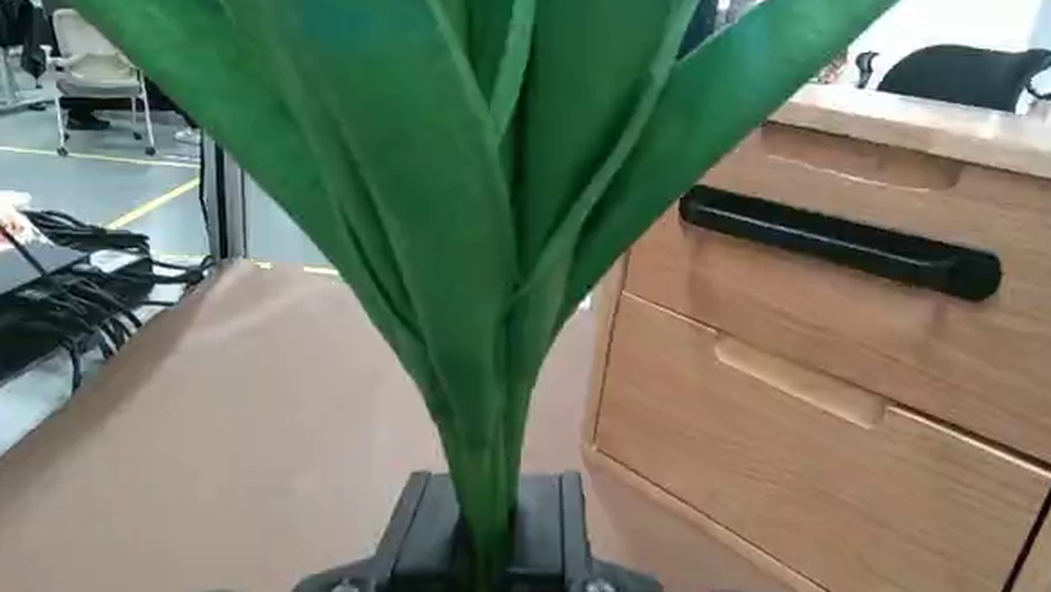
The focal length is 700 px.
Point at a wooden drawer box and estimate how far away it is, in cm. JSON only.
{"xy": [907, 518], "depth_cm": 43.6}
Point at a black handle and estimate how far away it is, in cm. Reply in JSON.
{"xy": [966, 274], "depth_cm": 38.0}
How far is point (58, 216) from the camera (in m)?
0.84
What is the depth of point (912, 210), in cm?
40.1
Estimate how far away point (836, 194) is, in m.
0.43
